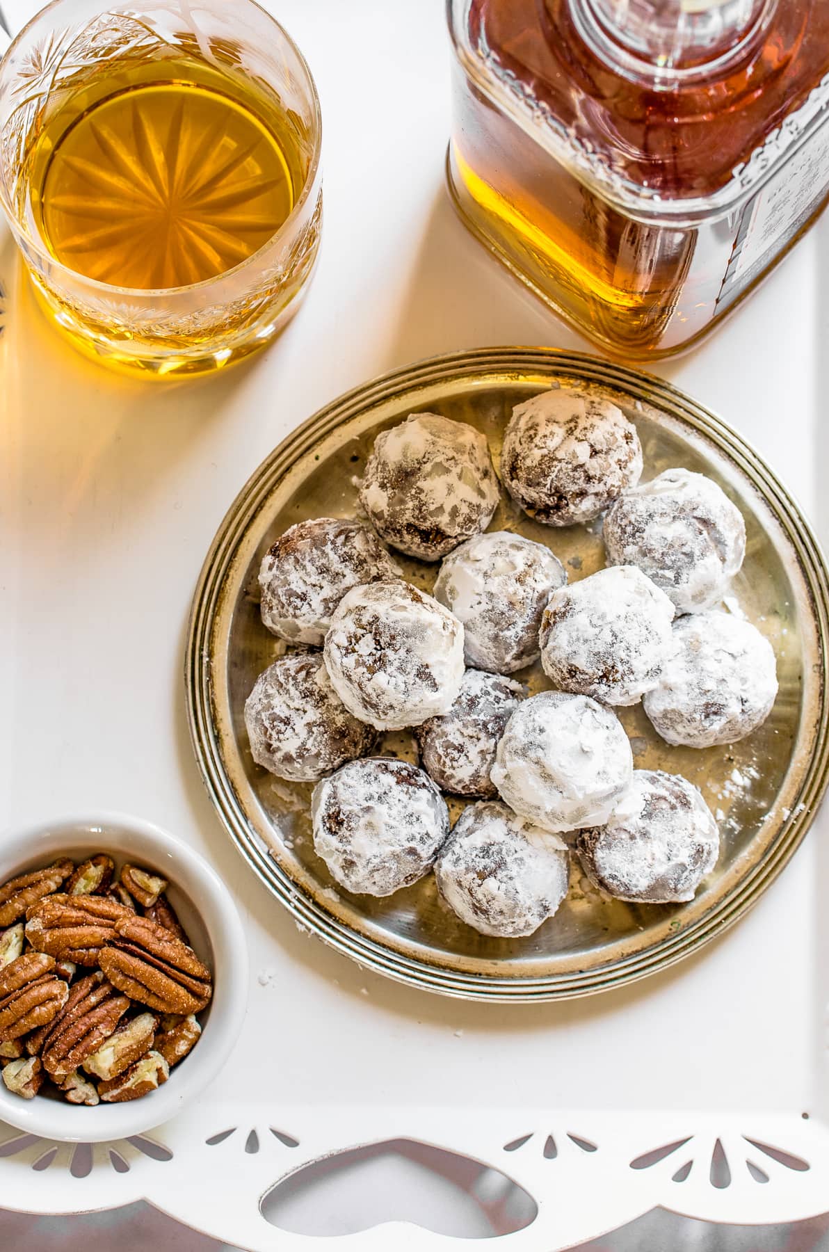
1. Is the bourbon ball at 395,655 at less than 23 inches from the camera?
Options: Yes | No
Yes
2. If I'm looking through this camera, how far away is the pecan half at 156,968?
Options: 7.4 inches | 27.8 inches | 14.4 inches
14.4 inches
3. Report the depth value at the spot at 496,841.
Options: 31.0 inches | 14.3 inches | 67.1 inches
14.3 inches
